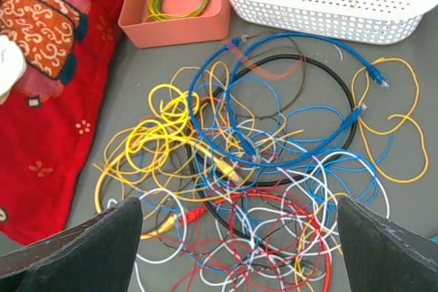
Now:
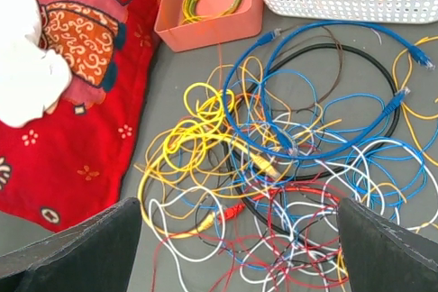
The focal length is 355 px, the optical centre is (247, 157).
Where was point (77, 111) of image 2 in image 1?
[31, 103]
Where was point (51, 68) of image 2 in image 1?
[3, 55]
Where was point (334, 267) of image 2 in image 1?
[291, 270]
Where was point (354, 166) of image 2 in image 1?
[313, 175]
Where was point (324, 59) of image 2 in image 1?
[289, 69]
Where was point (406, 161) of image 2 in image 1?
[359, 173]
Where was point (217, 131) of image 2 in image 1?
[181, 133]
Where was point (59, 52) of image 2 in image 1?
[13, 39]
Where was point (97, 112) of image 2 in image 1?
[53, 105]
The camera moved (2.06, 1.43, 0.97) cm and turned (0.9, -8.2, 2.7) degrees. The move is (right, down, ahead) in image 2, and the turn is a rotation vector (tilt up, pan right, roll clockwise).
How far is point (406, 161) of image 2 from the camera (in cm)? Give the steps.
In image 1: (359, 173)
Lens distortion: small
Corrected for the turn = (359, 173) rotated by (-0.9, 8.2, -2.7) degrees = (419, 173)
Disparity in x = 419 - 406 = 13 px
Pixels from centre = 419 - 247 = 172 px
Depth = (focal length * move right - pixels from centre * move ahead) / disparity = (355 * 2.06 - 172 * 0.97) / 13 = (731.3 - 166.84) / 13 = 564.46 / 13 = 43.4 cm
